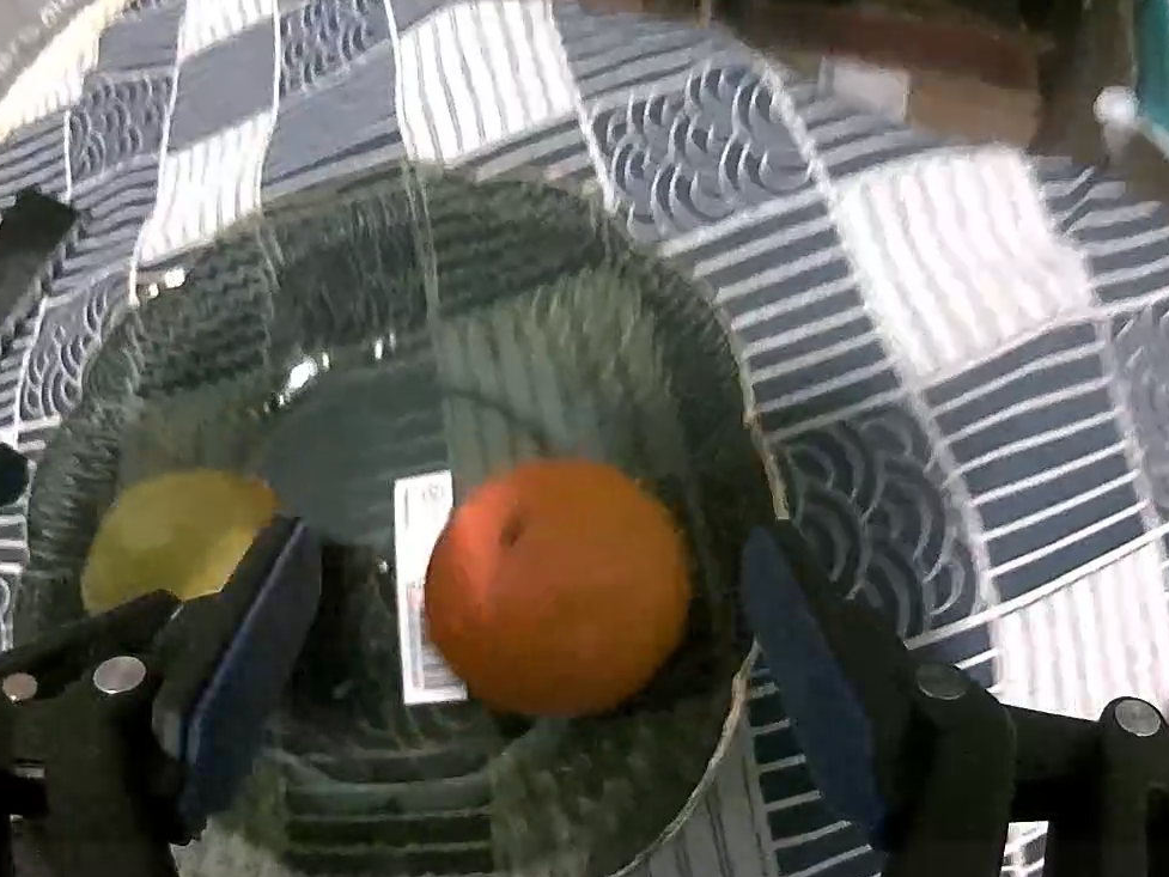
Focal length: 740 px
Prompt: In image coordinates, is the big orange seen at (561, 571) located right or left of the yellow-green fruit seen at (176, 533)?
Response: right

Prompt: Looking at the gripper camera image, is the big orange seen at (561, 571) wider than 5 in?
Response: No.

